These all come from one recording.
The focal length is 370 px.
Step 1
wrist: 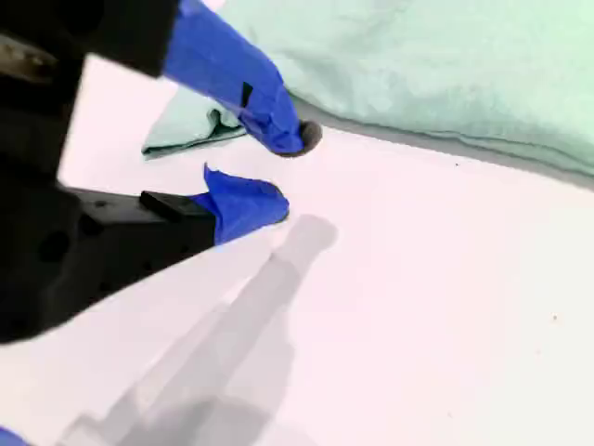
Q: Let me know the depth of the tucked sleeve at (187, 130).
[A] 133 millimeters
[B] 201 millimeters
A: B
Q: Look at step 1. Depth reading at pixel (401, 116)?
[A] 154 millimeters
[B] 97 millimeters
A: A
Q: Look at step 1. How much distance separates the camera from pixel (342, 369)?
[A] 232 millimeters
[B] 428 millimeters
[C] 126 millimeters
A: C
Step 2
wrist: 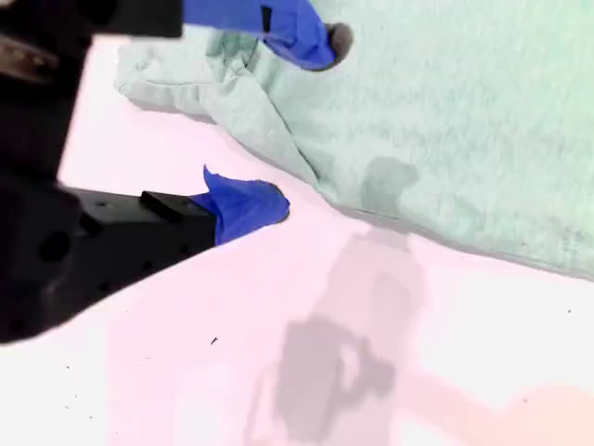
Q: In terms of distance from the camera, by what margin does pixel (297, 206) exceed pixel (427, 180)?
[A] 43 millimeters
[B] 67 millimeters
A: A
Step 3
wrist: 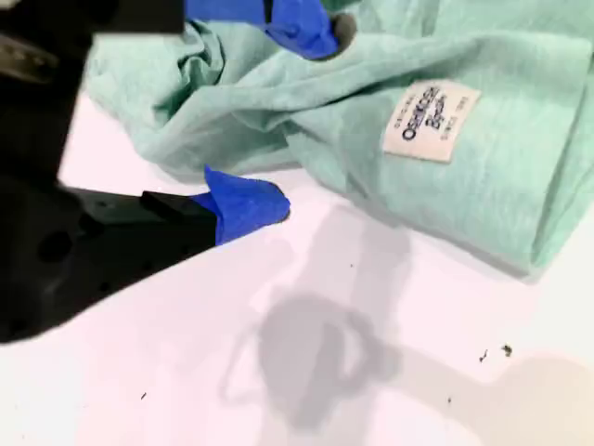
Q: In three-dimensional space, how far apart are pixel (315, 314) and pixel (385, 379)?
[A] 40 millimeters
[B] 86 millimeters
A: A
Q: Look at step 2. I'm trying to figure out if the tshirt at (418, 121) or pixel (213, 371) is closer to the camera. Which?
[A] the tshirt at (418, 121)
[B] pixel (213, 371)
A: A
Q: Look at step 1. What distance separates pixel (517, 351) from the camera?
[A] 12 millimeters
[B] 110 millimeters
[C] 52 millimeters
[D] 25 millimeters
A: B
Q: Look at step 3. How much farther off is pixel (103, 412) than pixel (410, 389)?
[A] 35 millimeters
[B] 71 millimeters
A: B
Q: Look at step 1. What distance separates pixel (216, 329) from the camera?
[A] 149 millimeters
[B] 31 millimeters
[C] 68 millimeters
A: A
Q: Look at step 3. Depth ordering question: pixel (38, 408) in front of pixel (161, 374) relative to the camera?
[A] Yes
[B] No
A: B
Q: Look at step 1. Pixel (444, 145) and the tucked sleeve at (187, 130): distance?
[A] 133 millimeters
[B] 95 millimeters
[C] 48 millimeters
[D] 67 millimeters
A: A
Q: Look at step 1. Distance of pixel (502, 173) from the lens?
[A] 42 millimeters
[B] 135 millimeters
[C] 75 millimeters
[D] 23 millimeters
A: B
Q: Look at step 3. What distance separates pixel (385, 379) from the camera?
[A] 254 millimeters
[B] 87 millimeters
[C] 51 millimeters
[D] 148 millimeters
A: D
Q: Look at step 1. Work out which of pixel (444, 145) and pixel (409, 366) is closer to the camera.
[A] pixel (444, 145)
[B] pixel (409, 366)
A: B
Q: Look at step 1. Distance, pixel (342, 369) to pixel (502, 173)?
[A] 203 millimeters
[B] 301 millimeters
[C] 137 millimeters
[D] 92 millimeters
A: D
